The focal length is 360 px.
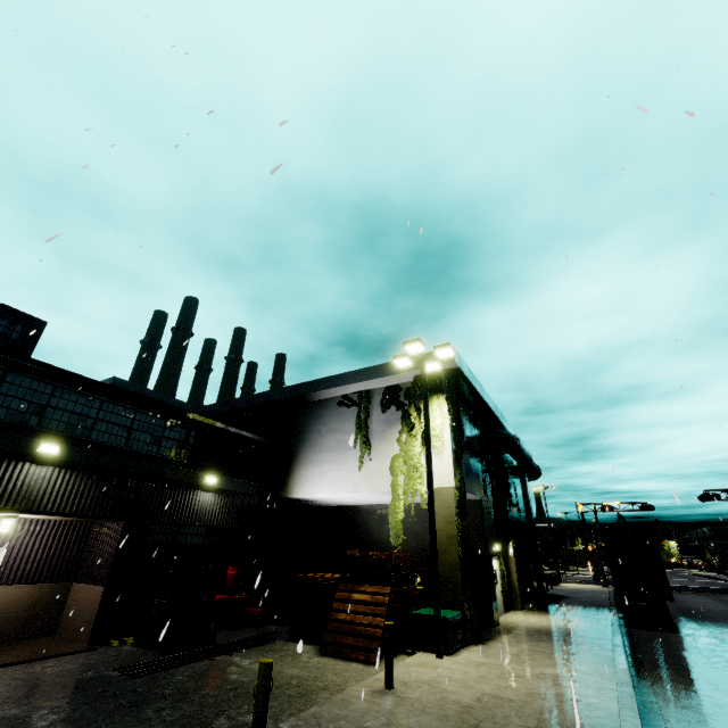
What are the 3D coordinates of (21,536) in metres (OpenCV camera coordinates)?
(-10.97, 5.51, 11.64)

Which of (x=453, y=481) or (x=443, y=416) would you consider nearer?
(x=453, y=481)

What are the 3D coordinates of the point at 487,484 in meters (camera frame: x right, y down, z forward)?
(7.00, 6.80, 20.64)

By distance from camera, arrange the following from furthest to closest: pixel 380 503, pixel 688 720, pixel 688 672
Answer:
pixel 380 503 > pixel 688 672 > pixel 688 720

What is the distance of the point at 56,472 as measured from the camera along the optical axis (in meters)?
11.2

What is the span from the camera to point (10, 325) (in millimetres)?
13422

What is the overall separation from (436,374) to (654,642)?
13540 mm

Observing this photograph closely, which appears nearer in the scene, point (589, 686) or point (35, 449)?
point (589, 686)

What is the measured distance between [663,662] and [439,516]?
800 cm

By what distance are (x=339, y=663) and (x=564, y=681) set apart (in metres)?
5.72

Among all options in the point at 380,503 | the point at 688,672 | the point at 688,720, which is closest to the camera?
the point at 688,720

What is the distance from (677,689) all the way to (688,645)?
7074 mm

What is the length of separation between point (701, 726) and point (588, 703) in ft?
7.04

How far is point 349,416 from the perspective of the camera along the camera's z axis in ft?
60.2

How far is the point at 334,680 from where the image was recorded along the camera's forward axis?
28.9 feet

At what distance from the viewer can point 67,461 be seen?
37.6 ft

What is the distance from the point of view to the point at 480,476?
20.2 m

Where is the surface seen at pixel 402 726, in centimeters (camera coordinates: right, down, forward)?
(66, 627, 630)

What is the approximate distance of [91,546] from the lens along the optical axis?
1283 cm

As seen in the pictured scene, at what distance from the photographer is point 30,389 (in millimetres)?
11141

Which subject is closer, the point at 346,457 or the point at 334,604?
the point at 334,604

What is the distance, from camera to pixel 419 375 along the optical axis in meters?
16.7

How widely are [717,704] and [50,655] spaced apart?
1667 cm
